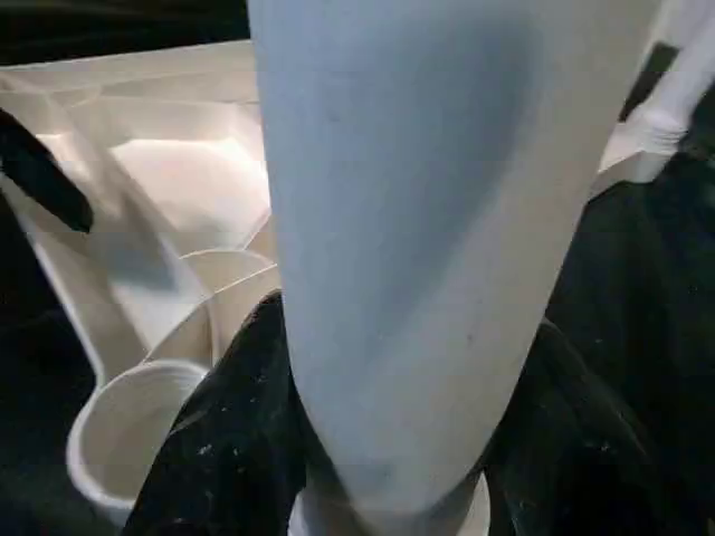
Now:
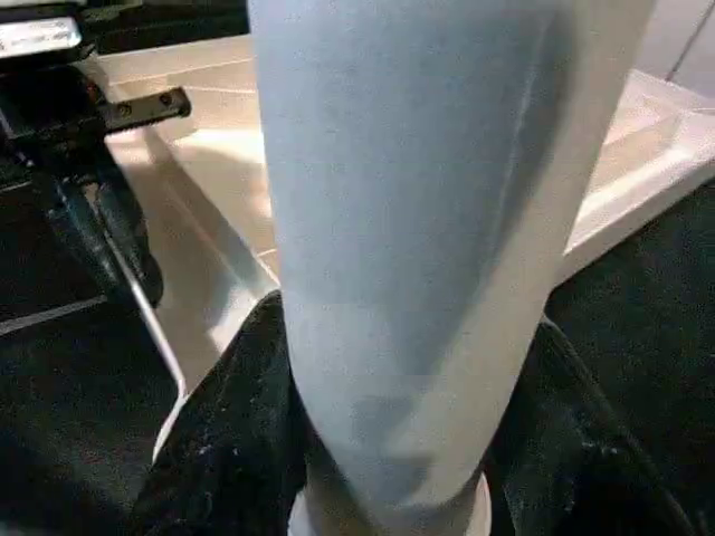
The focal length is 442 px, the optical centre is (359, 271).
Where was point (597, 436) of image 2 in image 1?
on the gripper
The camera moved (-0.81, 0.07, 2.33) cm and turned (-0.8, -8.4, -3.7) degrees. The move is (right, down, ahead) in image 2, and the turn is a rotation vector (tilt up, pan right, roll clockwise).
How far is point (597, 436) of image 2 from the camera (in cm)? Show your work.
In image 1: it moves with the camera, so can't triangulate
Depth by eye ≈ 6.1 cm
